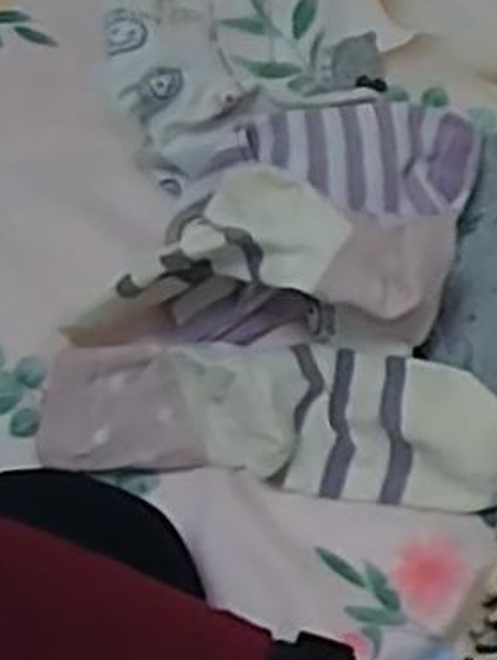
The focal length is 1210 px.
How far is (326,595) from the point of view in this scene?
1.847 feet

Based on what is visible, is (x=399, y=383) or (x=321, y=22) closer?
(x=399, y=383)

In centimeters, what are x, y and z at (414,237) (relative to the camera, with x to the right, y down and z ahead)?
(7.6, -4.2, 55.1)

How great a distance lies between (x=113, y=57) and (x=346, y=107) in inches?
4.99

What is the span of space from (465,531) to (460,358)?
0.081 metres

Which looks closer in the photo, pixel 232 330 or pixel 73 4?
pixel 232 330

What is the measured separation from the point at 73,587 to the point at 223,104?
0.273m

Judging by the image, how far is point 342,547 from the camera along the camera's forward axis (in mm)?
577

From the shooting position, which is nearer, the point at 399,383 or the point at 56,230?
the point at 399,383

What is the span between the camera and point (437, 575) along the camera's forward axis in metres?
0.570

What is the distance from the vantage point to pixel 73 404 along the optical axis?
1.935 feet

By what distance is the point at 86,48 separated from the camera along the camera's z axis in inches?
26.49

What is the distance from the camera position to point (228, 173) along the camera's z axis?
1.886 feet

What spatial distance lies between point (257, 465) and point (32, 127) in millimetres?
230

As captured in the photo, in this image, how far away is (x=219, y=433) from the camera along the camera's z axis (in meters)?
0.587

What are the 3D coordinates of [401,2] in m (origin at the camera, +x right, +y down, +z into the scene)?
(0.091, -0.195, 0.701)

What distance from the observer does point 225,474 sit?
58.9 centimetres

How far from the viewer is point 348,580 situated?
567 mm

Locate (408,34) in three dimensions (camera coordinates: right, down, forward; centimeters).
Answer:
(9.4, -17.4, 69.6)

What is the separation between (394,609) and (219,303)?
16.7cm

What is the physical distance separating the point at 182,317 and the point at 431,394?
0.131 metres
